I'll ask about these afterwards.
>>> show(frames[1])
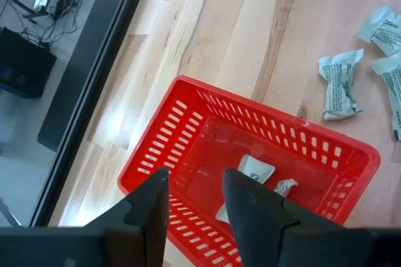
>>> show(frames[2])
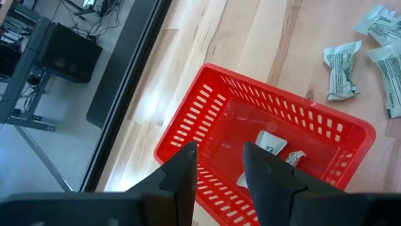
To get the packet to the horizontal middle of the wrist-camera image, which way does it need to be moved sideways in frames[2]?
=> left
